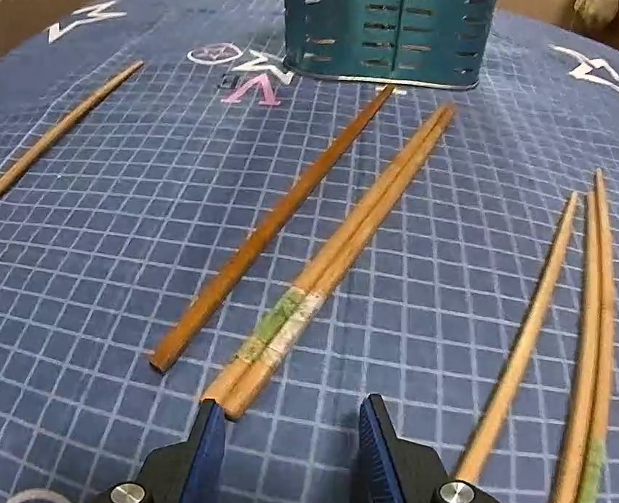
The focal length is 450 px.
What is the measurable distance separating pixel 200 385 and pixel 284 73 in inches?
9.12

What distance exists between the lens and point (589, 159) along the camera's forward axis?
248mm

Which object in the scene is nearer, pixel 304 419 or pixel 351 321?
pixel 304 419

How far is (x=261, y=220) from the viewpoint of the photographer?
0.619 ft

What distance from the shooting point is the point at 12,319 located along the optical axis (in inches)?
5.83

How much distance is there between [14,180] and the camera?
0.691 ft

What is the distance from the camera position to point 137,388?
0.13 meters

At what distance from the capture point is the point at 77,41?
0.38m

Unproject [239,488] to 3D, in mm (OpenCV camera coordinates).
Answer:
(-19, 66, 113)

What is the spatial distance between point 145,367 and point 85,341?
27 millimetres

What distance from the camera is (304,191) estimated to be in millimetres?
199

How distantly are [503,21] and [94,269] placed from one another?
0.53 meters

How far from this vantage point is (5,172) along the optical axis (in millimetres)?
216

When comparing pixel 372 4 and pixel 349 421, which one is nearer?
pixel 349 421

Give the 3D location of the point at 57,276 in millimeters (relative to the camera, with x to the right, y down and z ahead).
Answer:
(-103, 9, 164)

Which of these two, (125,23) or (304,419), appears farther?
(125,23)

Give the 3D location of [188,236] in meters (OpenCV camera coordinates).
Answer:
(-0.050, -0.007, 0.181)

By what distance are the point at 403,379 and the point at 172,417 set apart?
0.07 m

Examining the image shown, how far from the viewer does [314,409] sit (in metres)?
0.13

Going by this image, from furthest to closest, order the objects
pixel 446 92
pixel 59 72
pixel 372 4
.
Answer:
pixel 59 72 > pixel 446 92 > pixel 372 4

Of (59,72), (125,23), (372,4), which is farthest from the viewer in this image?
(125,23)

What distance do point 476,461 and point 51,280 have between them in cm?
17.0

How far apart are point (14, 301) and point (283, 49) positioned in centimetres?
27.0
